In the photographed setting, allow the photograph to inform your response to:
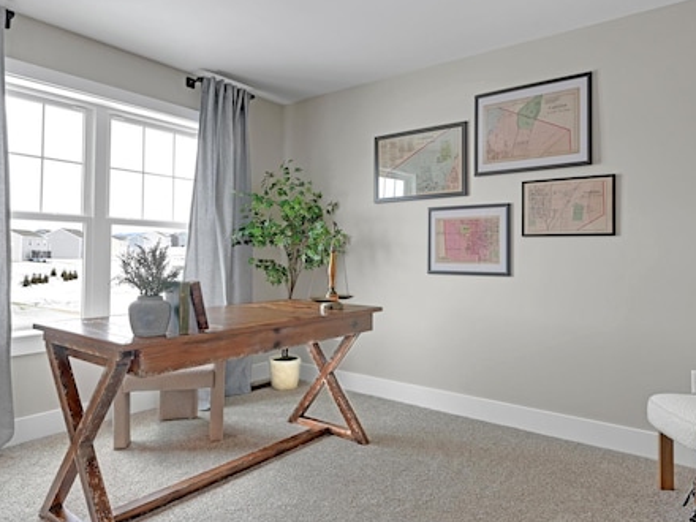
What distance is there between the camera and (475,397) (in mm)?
3388

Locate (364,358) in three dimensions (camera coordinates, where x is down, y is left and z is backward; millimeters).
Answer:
(791, -137, -3988)

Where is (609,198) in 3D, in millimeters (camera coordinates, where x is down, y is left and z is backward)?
(-369, -1541, -2863)

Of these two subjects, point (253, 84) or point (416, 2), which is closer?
point (416, 2)

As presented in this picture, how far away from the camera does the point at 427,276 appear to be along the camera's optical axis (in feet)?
12.0

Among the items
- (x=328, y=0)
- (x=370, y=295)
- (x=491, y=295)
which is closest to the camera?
(x=328, y=0)

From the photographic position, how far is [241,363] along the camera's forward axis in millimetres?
3849

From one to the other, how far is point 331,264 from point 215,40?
5.66 ft

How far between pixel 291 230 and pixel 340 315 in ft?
4.65

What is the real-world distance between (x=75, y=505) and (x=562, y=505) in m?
2.16

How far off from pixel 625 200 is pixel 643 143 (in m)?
0.33

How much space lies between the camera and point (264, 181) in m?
4.35

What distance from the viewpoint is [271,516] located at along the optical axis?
6.78 feet

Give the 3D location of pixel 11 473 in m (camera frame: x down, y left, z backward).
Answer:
(1.06, 1.68, -2.45)

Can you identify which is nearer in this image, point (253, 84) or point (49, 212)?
point (49, 212)

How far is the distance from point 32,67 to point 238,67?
1344 millimetres

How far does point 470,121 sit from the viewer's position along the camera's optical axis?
3420mm

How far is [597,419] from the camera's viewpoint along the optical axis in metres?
2.91

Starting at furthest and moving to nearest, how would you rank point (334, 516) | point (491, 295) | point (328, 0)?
point (491, 295)
point (328, 0)
point (334, 516)

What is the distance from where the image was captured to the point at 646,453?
8.92 feet

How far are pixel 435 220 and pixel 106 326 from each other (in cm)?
234

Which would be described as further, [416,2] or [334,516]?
[416,2]

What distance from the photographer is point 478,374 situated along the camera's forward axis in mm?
3385
